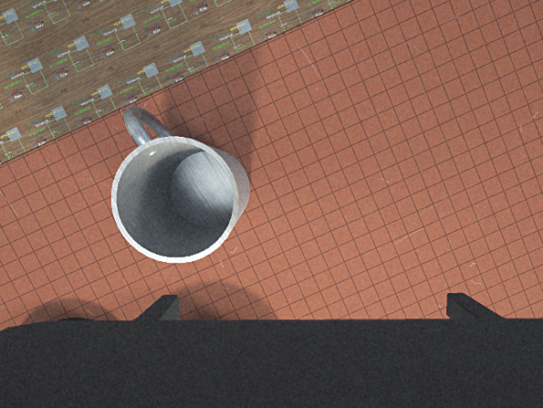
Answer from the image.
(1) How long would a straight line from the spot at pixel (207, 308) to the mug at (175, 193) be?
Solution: 11.2cm
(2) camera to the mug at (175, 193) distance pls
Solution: 31.0cm
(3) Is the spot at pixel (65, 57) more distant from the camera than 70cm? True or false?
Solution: True
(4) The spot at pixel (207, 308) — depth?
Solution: 32.5cm
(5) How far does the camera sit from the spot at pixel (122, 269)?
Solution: 32.1cm
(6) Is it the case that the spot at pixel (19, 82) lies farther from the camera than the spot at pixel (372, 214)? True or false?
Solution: True
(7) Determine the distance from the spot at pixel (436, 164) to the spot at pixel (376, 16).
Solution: 14.2cm
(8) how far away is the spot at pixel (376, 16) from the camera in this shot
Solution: 29.9cm
